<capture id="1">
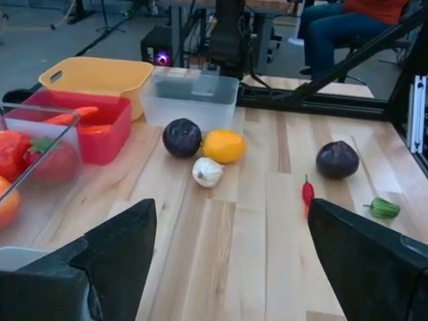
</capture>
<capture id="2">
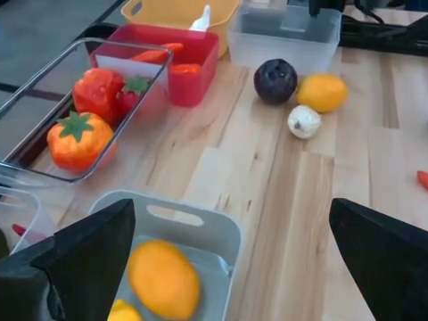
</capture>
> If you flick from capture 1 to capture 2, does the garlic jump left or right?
Right.
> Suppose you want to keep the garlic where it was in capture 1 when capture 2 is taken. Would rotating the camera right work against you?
No.
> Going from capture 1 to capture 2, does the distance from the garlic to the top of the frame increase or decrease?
Decrease.
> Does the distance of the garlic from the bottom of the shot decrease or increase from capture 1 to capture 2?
Increase.
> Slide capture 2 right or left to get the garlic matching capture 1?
Left.
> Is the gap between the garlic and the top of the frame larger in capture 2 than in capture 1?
No.
